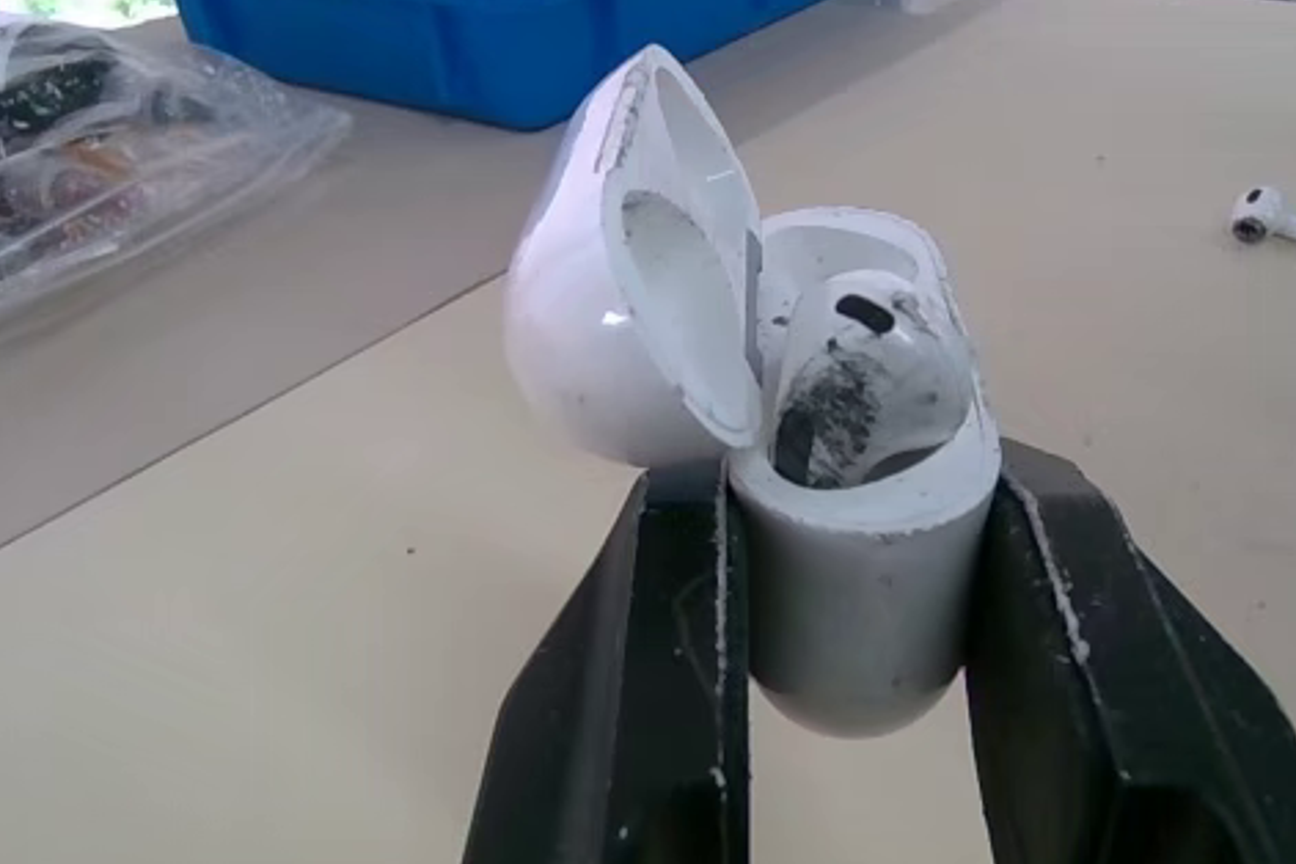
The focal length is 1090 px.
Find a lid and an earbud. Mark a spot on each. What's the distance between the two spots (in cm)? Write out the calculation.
Lid: at (634, 276), depth ≈ 7.2 cm
Earbud: at (879, 361), depth ≈ 7.5 cm
Gap across the image ≈ 1.7 cm
Depth gap = 7.5 - 7.2 = 0.3 cm
Total distance = sqrt(gap across the image^2 + depth gap^2) = sqrt(1.7^2 + 0.3^2) = 1.7 cm
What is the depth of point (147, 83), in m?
0.337
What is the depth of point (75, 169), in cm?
30.2
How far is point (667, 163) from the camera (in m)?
0.090
